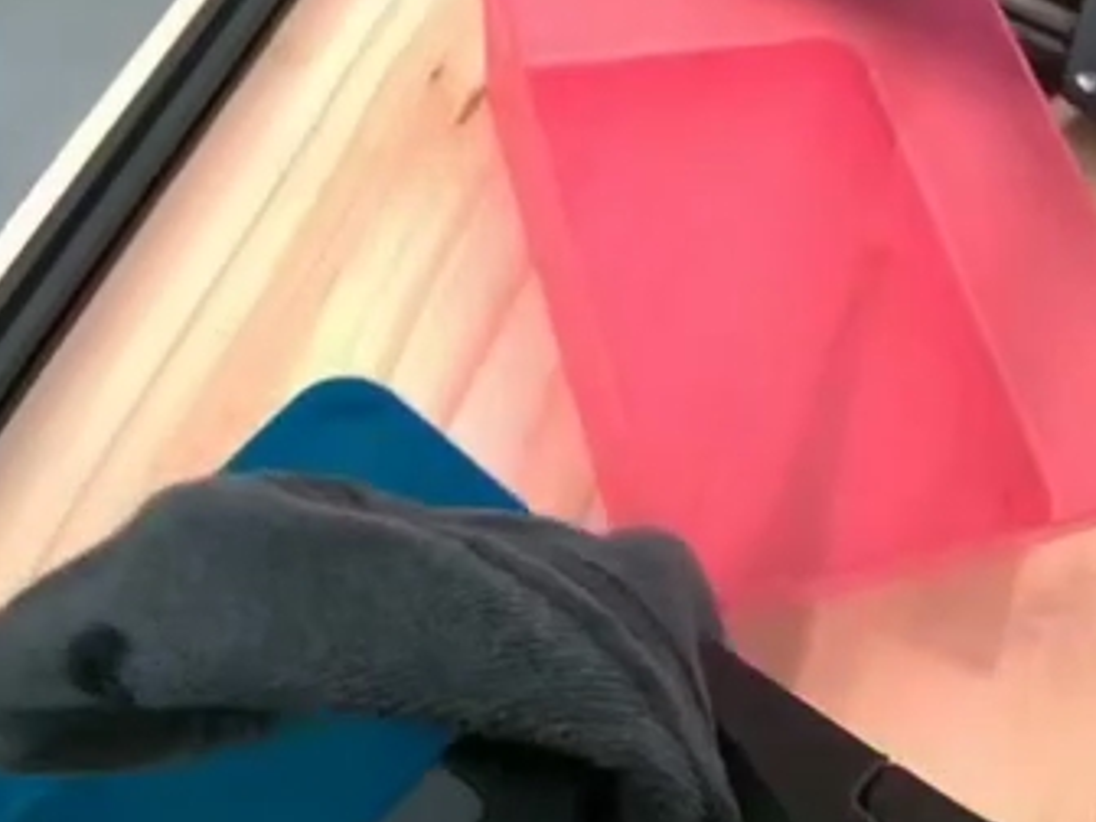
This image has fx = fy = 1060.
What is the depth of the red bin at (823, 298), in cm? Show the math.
True size ~ 18.8 cm
Edge pixels: (547, 290), (1064, 140)
Size in pixels = sqrt((1064 - 547)**2 + (290 - 140)**2) = 538 px
Depth = focal length * true size / size in pixels = 1060 * 18.8 / 538 = 37.0 cm
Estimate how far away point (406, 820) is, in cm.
6.7
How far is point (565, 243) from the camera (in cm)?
35.4
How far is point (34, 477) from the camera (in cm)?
33.9
